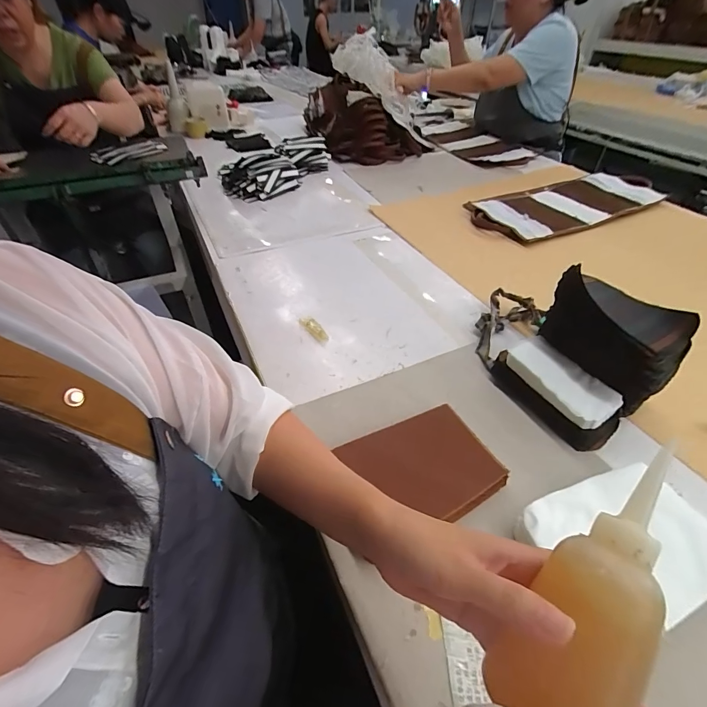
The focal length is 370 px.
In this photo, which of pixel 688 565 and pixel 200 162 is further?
pixel 200 162

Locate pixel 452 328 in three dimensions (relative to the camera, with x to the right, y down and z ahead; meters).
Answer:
(0.187, -0.046, 0.696)

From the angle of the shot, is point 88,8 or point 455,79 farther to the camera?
point 88,8

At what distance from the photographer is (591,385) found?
0.509 metres

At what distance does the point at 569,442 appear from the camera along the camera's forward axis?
0.501m

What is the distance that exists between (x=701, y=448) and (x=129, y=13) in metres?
2.407

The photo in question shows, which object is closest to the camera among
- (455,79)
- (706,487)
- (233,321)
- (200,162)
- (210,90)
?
(706,487)

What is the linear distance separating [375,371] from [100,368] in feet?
1.371

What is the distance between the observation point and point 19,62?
952 millimetres

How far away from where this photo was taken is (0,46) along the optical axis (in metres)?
0.923

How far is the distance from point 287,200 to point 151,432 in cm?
99.4

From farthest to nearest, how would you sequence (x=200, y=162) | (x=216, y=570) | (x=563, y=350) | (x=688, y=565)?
(x=200, y=162), (x=563, y=350), (x=688, y=565), (x=216, y=570)

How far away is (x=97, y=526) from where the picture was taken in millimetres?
189

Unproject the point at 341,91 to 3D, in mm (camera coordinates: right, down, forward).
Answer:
(-46, -1035, 1459)

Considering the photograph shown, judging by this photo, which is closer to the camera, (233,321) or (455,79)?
(233,321)

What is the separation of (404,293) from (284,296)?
0.253m

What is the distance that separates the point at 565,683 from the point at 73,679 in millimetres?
247

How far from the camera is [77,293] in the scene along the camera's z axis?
0.237 m

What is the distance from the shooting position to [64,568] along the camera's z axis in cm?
19.7

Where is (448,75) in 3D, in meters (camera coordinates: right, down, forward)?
(0.318, -0.929, 1.232)

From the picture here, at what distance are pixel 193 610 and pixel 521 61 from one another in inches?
65.63

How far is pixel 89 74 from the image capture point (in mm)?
1030

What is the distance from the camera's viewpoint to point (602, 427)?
48.3cm
